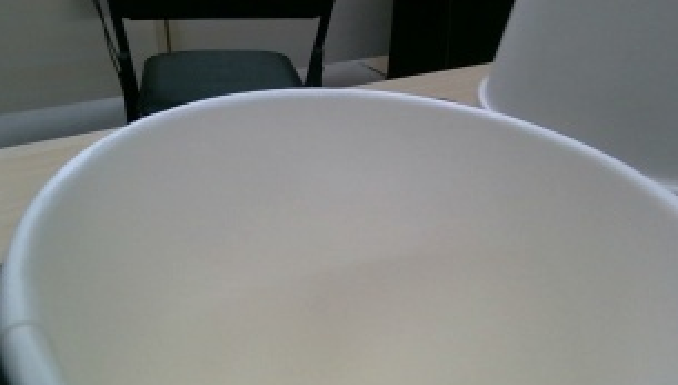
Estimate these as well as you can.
Could you estimate how far the spot at pixel <476, 196> is from the camera? Reply in plain English. Approximately 9.7 centimetres.
Tell me the distance from the viewpoint to the spot at pixel <336, 54>. Reply in plain English. 182.3 centimetres from the camera.
Which one is deeper in the image, the spot at pixel <432, 210> or the spot at pixel <356, 52>? Reply in plain English. The spot at pixel <356, 52> is farther.
I need to know which is nearer the camera, the spot at pixel <154, 190> or the spot at pixel <3, 54>. Reply in plain English. The spot at pixel <154, 190> is nearer.
Tell me the distance from the viewpoint to the spot at pixel <147, 83>. Reply in plain English. It's about 108.0 centimetres away.
